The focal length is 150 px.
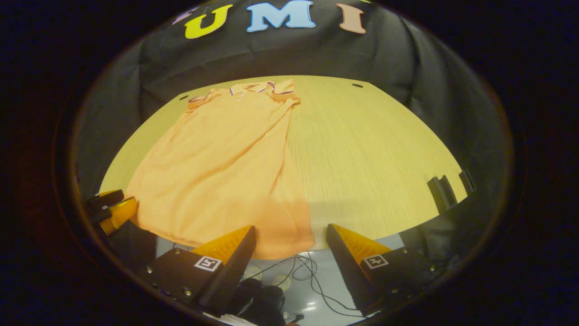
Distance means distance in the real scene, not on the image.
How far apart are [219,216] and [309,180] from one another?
127 millimetres

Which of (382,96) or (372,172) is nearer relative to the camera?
(372,172)

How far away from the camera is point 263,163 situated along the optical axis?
0.20 meters

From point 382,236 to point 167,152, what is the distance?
0.40 metres

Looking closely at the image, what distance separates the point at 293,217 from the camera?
6.08 inches

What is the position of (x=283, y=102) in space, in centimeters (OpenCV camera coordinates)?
(-1.6, -18.8, 33.7)

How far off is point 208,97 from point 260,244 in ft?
1.57

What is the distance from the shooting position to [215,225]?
0.465 ft

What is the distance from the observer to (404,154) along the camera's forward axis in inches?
8.65

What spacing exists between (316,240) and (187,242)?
6.17 inches

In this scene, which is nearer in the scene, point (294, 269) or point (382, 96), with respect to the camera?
point (382, 96)

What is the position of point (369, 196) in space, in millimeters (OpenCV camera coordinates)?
(106, 45, 169)

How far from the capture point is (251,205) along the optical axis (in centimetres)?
16.1

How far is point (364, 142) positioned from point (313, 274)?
2.710 ft

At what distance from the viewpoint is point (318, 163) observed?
0.21m

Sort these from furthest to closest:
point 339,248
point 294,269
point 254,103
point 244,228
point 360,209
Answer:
point 294,269, point 254,103, point 360,209, point 244,228, point 339,248

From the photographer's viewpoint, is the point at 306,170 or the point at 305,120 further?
the point at 305,120

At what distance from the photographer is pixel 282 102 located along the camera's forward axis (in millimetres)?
334

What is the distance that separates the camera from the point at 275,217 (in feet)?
0.50

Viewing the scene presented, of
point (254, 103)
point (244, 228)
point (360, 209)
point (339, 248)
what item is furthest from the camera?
point (254, 103)

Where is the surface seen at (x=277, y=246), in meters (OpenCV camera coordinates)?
(-0.014, 0.097, 0.132)

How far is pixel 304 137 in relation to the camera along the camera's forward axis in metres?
0.25

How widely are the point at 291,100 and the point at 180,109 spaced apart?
41.5cm
